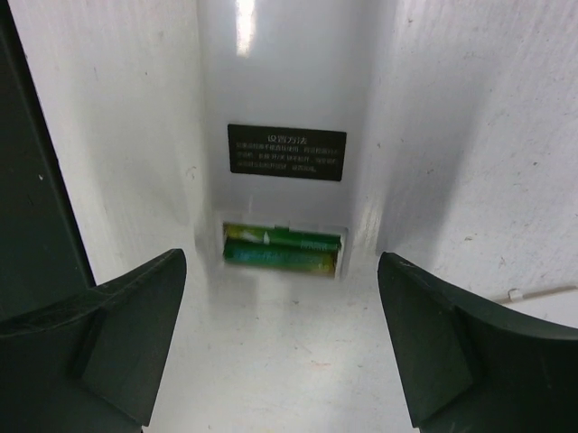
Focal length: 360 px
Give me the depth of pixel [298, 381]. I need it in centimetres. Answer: 21.5 cm.
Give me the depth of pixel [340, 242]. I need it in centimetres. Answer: 15.2 cm.
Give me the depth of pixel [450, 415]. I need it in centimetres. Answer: 8.6 cm.
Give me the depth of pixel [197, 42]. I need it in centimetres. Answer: 11.5 cm.
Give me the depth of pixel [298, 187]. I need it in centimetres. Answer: 14.0 cm.
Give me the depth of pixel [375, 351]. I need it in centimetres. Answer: 19.0 cm.
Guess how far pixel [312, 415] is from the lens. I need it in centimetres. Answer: 23.6 cm.
